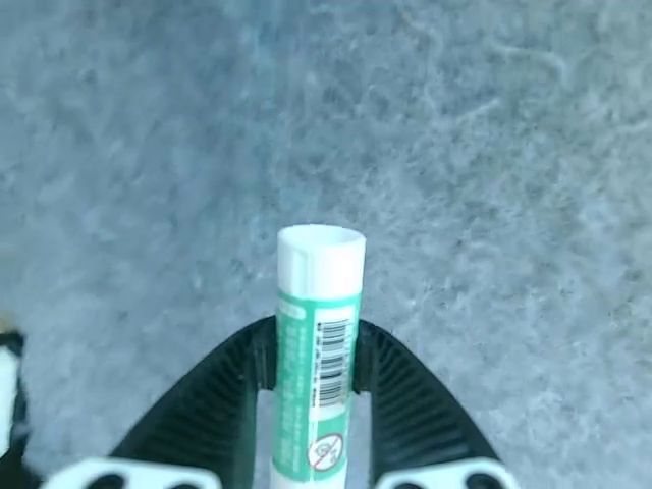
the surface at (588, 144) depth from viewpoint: 17.4 cm
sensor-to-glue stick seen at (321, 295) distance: 11.3 cm
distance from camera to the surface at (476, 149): 17.4 cm
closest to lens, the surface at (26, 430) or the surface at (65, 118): the surface at (65, 118)
